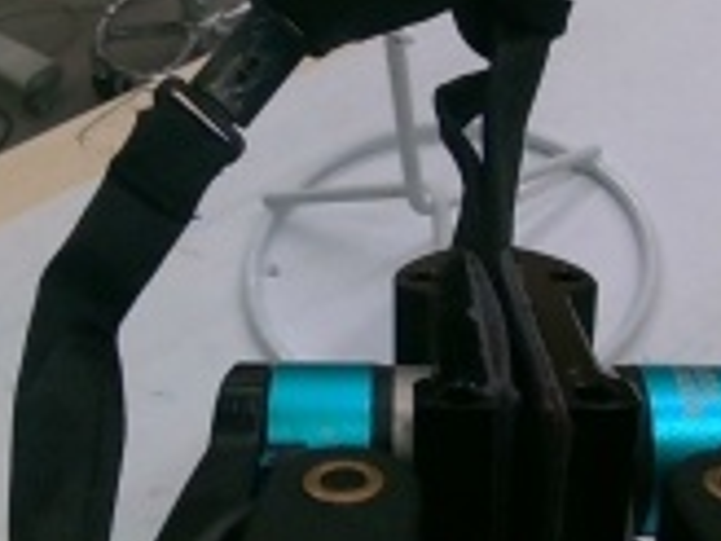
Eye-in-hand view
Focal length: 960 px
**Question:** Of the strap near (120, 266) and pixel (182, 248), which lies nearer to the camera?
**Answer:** strap near (120, 266)

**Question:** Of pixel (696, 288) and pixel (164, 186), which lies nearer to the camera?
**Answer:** pixel (164, 186)

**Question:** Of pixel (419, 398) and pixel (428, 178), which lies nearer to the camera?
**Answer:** pixel (419, 398)

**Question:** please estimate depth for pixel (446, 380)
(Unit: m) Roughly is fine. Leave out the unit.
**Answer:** 0.08

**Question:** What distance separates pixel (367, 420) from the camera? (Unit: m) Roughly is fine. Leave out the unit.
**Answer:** 0.08

